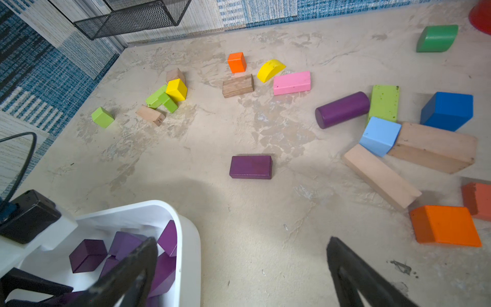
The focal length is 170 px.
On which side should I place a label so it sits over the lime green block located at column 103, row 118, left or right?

left

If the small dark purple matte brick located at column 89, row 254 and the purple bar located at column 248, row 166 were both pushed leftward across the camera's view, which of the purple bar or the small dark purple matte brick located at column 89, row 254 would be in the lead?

the small dark purple matte brick

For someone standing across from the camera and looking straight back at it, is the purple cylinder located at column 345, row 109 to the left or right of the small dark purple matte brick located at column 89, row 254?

left

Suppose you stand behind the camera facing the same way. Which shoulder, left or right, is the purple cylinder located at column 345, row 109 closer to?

right

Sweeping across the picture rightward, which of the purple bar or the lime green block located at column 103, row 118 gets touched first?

the lime green block

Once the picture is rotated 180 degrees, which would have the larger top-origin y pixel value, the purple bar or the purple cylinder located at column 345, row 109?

the purple cylinder

